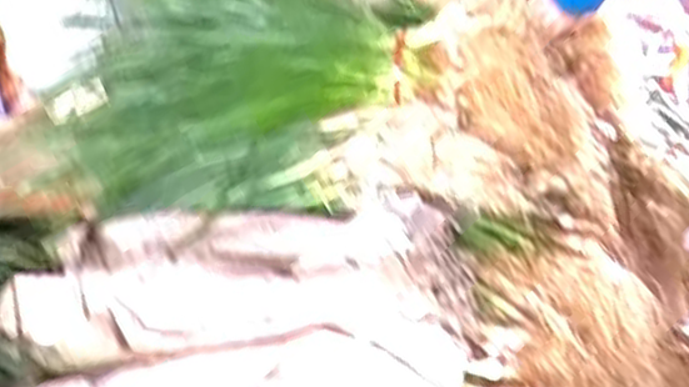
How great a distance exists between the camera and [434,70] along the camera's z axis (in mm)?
1002

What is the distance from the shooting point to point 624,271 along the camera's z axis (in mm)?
843

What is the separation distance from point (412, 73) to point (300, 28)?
13.7 cm

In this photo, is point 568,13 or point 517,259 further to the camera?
point 568,13

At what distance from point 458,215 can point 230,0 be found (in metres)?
0.342

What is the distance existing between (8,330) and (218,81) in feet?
1.069

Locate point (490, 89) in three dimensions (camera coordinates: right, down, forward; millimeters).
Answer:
(154, -110, 978)

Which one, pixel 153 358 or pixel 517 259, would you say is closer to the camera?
pixel 153 358

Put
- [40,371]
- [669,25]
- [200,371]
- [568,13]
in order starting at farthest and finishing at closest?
[669,25], [568,13], [40,371], [200,371]

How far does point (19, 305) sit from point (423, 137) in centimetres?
41.7

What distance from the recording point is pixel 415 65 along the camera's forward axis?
3.326ft

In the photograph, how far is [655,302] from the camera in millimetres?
842

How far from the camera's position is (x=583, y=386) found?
839mm

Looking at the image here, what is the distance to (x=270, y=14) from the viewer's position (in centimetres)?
105.5

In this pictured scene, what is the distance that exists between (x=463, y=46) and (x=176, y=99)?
31.5 centimetres

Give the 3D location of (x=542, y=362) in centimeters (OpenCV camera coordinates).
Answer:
(17.2, 14.8, 80.2)

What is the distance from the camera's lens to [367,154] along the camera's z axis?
95.2 centimetres

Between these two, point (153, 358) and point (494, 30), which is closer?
point (153, 358)

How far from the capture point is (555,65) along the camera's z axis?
1.058 metres

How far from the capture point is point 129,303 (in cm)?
83.4

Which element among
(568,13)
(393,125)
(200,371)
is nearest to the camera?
(200,371)

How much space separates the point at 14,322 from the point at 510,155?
0.514 metres

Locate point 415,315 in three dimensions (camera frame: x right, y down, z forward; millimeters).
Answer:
(60, 102, 776)
